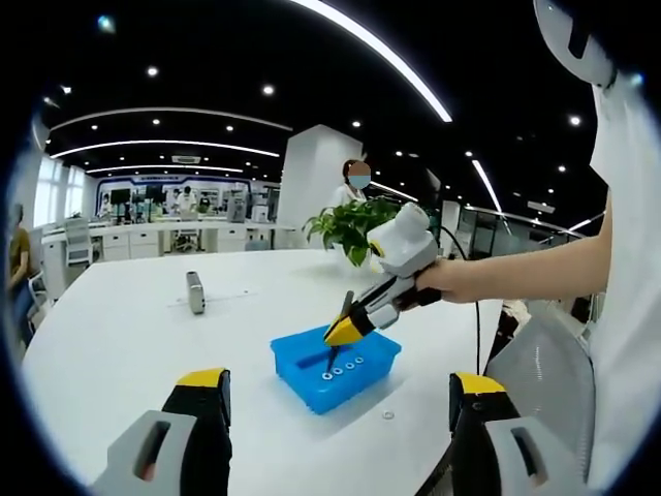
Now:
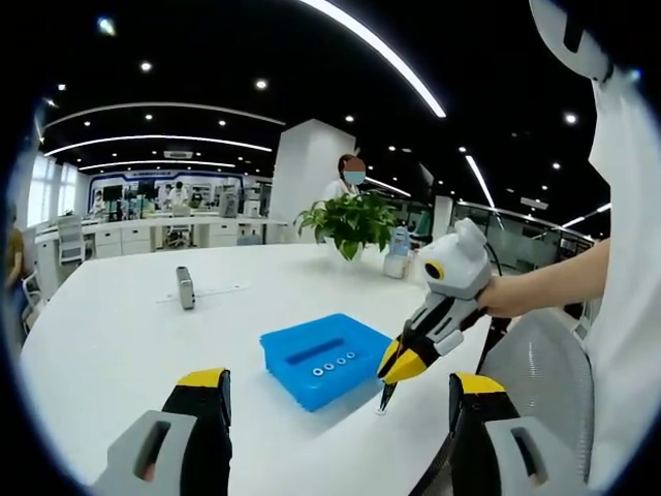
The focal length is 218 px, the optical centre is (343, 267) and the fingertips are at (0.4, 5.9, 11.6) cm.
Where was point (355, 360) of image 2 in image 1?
[364, 364]
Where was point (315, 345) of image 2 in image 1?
[324, 350]
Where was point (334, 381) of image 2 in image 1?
[342, 385]
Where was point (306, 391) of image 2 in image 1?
[315, 394]
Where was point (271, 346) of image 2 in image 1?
[281, 351]
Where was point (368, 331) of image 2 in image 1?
[376, 336]
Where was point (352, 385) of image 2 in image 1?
[360, 389]
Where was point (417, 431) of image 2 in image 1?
[422, 434]
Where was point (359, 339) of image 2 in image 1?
[368, 344]
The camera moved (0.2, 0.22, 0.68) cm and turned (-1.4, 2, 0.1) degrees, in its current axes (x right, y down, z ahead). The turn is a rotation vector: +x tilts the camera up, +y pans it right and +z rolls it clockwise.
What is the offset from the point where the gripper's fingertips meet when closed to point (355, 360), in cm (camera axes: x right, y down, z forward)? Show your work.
In image 1: (364, 364)
Lens distortion: small
Without the rotation = (364, 364) rotated by (1.4, -2, -0.1) degrees = (356, 357)
Parallax in y = 357 - 360 = -3 px, too small to triangulate
Depth ≈ 33.5 cm
Right of the camera ≈ 2.1 cm
Down from the camera ≈ 15.1 cm
Offset = (right, down, depth) - fingertips = (2.1, 15.1, 33.5) - (0.4, 5.9, 11.6) = (1.7, 9.2, 21.9) cm
Between the fingers? no
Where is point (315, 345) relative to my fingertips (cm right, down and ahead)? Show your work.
In image 1: (324, 350)
Lens distortion: small
Without the rotation = (324, 350) rotated by (1.4, -2, -0.1) degrees = (317, 344)
Parallax in x = 317 - 315 = 2 px, too small to triangulate
Depth ≈ 35.2 cm
Right of the camera ≈ -4.7 cm
Down from the camera ≈ 13.2 cm
Offset = (right, down, depth) - fingertips = (-4.7, 13.2, 35.2) - (0.4, 5.9, 11.6) = (-5.1, 7.3, 23.6) cm
Between the fingers? no
